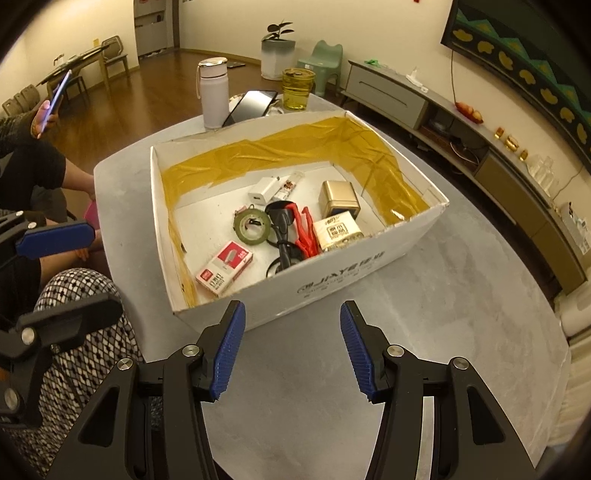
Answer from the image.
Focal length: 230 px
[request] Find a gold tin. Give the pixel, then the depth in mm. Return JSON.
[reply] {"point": [338, 198], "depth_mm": 314}
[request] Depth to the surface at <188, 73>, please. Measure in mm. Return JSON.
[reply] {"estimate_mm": 2152}
